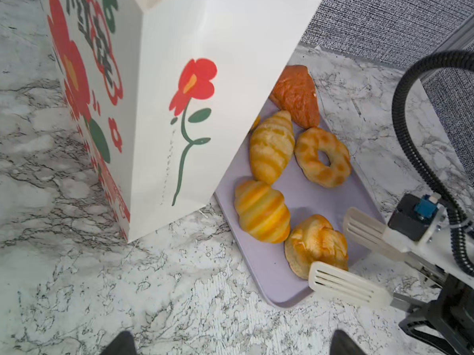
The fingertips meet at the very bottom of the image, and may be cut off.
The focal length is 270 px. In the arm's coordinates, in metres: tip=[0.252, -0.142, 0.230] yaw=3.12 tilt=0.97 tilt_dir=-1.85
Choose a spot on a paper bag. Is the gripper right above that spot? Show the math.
Paper bag: pixel (178, 28)
Where the gripper would land: (153, 339)
Offset right in the picture ≈ -0.032 m, after correcting for the viewing angle (in raw pixels, the point is right of the landing spot)
Offset up in the picture ≈ 0.113 m
Picture right, in the arm's axes = (cos(yaw), sin(yaw)) = (cos(3.12), sin(3.12)) = (-1.000, 0.022)
Picture up, in the arm's axes = (-sin(yaw), cos(yaw)) = (-0.022, -1.000)
Move = offset right × picture right + offset up × picture up = -0.032 × (-1.000, 0.022) + 0.113 × (-0.022, -1.000) = (0.030, -0.114) m
Goal = tip + move = (0.252, -0.142) + (0.030, -0.114) = (0.282, -0.256) m
Distance to move = √(0.030² + (-0.114)²) = 0.118 m
Lined up (within 0.02 m)? 0.118 ≥ 0.02, so no
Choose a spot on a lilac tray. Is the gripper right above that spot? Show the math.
Lilac tray: pixel (284, 289)
Where the gripper would land: (153, 339)
Offset right in the picture ≈ 0.163 m
Offset up in the picture ≈ 0.055 m
Picture right, in the arm's axes = (cos(yaw), sin(yaw)) = (cos(3.12), sin(3.12)) = (-1.000, 0.022)
Picture up, in the arm's axes = (-sin(yaw), cos(yaw)) = (-0.022, -1.000)
Move = offset right × picture right + offset up × picture up = 0.163 × (-1.000, 0.022) + 0.055 × (-0.022, -1.000) = (-0.164, -0.051) m
Goal = tip + move = (0.252, -0.142) + (-0.164, -0.051) = (0.088, -0.193) m
Distance to move = √((-0.164)² + (-0.051)²) = 0.172 m
Lined up (within 0.02 m)? 0.172 ≥ 0.02, so no
